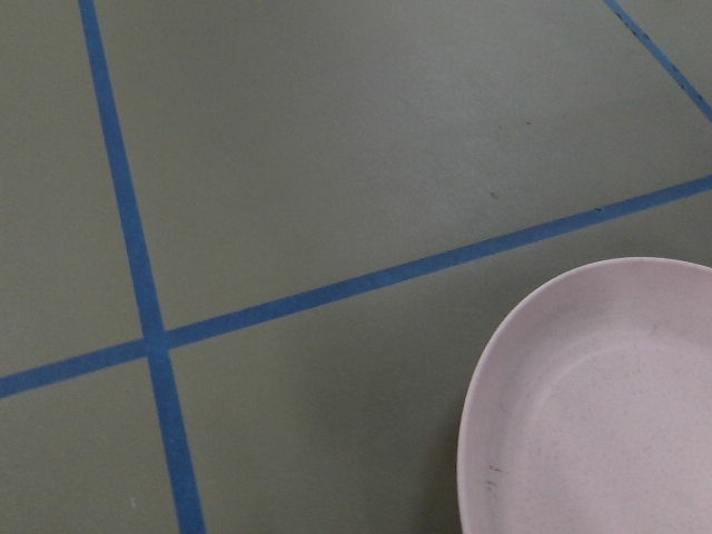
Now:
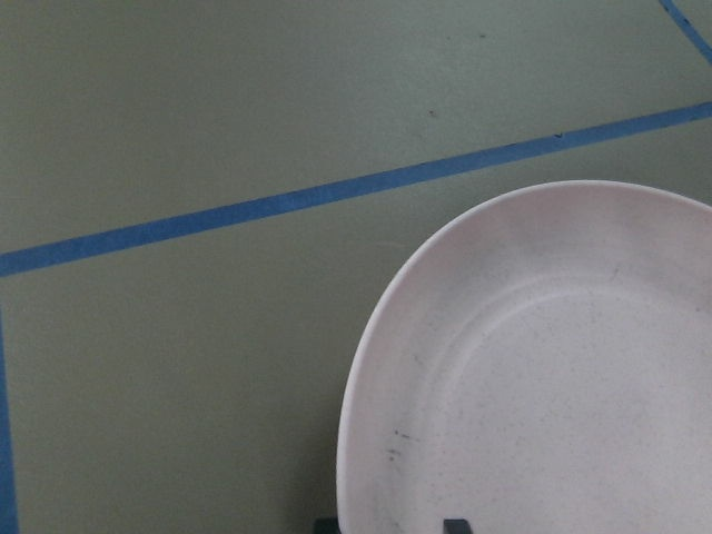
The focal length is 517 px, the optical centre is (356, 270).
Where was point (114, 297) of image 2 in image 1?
[259, 363]
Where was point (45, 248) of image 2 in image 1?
[201, 324]
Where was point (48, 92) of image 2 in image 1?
[185, 192]
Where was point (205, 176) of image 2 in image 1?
[317, 258]
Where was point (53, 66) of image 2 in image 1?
[186, 169]
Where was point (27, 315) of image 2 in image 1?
[195, 379]
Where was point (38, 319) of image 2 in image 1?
[204, 383]
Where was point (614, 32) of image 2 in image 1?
[639, 113]
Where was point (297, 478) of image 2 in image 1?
[417, 506]
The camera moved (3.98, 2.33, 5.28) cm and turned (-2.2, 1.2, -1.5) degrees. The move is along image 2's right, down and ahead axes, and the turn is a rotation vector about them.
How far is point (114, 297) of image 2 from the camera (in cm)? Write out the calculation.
Match in image 1: (259, 363)
Lens distortion: small
With the camera's turn undone = (259, 363) rotated by (2.2, -1.2, 1.5) degrees = (246, 340)
Shift in x = 246 - 114 = 132 px
Pixels from centre = 246 - 356 = -110 px
Depth = (focal length × move right - pixels from centre × move ahead) / shift = (517 × 3.98 - (-110) × 5.28) / 132 = (2057.66 - (-580.8)) / 132 = 2638.46 / 132 = 20.0 cm
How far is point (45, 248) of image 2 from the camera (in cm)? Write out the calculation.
Match in image 1: (201, 324)
Lens distortion: small
With the camera's turn undone = (201, 324) rotated by (2.2, -1.2, 1.5) degrees = (189, 300)
Shift in x = 189 - 45 = 144 px
Pixels from centre = 189 - 356 = -167 px
Depth = (focal length × move right - pixels from centre × move ahead) / shift = (517 × 3.98 - (-167) × 5.28) / 144 = (2057.66 - (-881.76)) / 144 = 2939.42 / 144 = 20.4 cm
